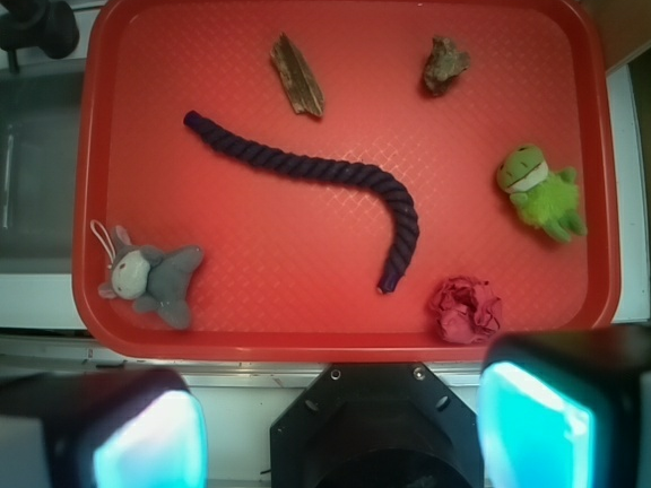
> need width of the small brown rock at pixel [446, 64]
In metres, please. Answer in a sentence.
Width-wise, the small brown rock at pixel [446, 64] comes in at 0.026 metres.
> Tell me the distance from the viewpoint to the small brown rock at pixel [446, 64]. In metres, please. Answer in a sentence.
Seen from the camera, the small brown rock at pixel [446, 64] lies at a depth of 0.265 metres.
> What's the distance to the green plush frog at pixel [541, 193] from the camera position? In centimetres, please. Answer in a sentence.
The green plush frog at pixel [541, 193] sits 26.7 centimetres from the camera.
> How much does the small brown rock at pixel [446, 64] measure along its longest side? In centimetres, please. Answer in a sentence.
Taking its longest dimension, the small brown rock at pixel [446, 64] measures about 3.8 centimetres.
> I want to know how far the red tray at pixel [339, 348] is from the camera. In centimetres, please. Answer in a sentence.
The distance between the lens and the red tray at pixel [339, 348] is 26.0 centimetres.
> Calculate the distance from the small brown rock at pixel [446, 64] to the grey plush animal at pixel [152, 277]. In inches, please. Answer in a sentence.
The distance separating the small brown rock at pixel [446, 64] and the grey plush animal at pixel [152, 277] is roughly 10.2 inches.
